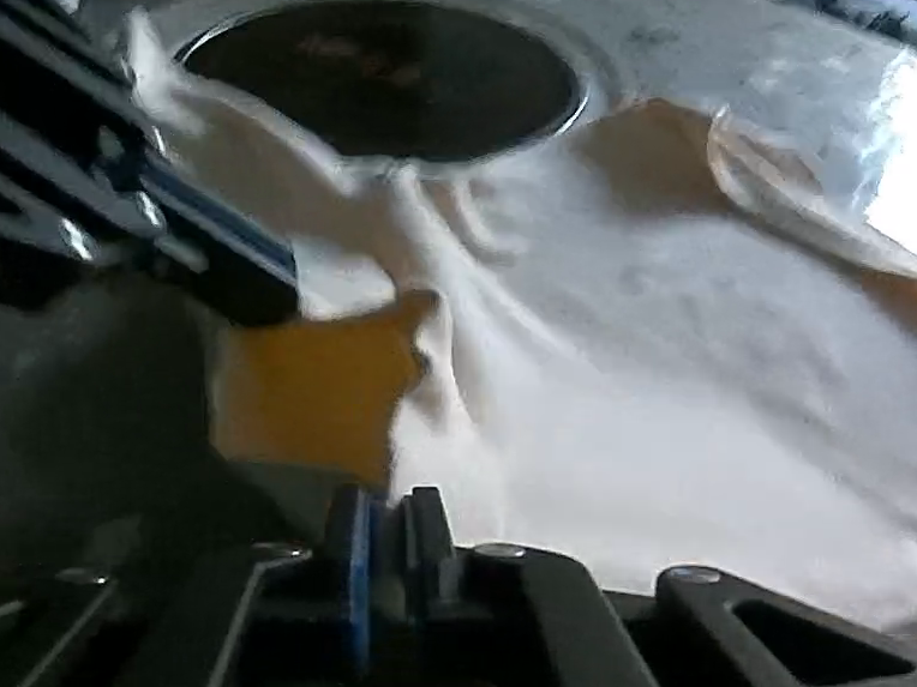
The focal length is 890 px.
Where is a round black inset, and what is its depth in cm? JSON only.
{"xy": [384, 78], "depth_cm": 50.2}
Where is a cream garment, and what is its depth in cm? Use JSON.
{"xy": [637, 354], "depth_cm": 31.2}
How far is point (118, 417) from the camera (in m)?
0.29
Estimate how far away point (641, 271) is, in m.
0.35
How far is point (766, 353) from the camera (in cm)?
31.4
